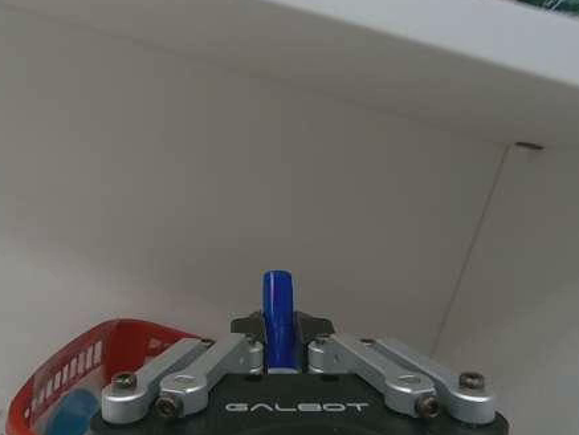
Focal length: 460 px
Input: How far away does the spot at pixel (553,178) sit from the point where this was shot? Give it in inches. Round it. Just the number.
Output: 9
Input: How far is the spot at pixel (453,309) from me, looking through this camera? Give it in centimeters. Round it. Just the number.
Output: 30
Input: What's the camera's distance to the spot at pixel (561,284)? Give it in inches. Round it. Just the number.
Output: 8
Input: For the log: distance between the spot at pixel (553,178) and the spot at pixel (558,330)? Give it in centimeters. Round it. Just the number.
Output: 7
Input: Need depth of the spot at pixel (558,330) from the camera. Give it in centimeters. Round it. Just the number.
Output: 20
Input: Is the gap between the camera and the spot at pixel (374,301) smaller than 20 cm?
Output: No
